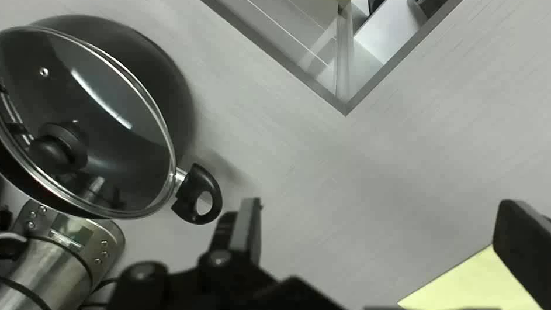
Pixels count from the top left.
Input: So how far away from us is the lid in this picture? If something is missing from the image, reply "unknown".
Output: The camera is separated from the lid by 51.5 centimeters.
